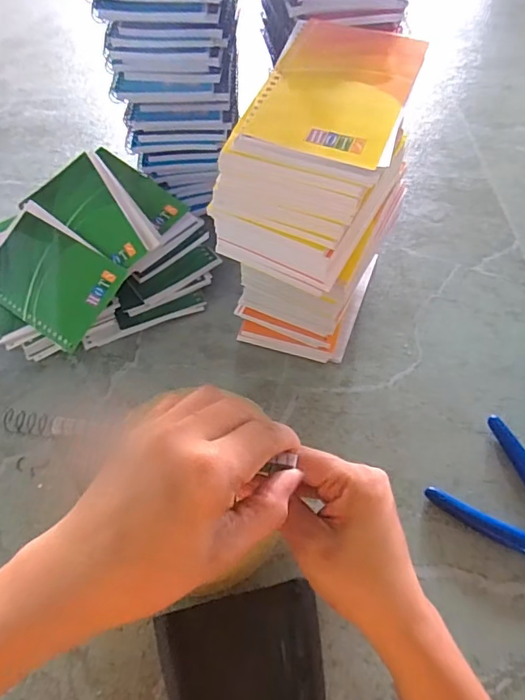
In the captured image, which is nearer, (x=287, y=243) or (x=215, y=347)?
(x=287, y=243)

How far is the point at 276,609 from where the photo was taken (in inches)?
12.20

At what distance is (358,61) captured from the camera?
30.1cm

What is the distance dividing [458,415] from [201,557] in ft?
0.892

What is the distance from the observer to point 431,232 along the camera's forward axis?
0.510m

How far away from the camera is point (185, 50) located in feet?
1.345

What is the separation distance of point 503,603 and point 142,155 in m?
0.479

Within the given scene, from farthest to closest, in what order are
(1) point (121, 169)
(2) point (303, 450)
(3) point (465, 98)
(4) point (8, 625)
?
(3) point (465, 98), (1) point (121, 169), (2) point (303, 450), (4) point (8, 625)

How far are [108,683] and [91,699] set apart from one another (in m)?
0.013

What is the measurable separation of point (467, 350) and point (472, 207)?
18.8 cm

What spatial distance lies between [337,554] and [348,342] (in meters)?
0.229

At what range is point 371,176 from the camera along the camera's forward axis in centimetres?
25.7

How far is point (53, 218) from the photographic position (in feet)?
1.432

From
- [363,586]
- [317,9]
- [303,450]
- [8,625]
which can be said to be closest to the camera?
[8,625]

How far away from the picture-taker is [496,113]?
634 millimetres

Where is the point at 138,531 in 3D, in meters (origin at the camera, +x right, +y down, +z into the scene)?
(-0.047, 0.070, 0.191)

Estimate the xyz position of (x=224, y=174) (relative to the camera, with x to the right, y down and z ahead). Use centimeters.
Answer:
(-2.1, -10.0, 28.3)

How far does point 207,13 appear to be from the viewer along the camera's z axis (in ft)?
1.254

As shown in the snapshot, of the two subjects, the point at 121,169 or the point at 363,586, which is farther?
the point at 121,169

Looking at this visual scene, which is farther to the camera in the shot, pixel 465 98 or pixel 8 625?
pixel 465 98

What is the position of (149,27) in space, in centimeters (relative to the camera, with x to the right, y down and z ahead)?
(-9.0, -25.7, 39.5)

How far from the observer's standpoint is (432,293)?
46.9 centimetres

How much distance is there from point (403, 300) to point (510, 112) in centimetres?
36.5
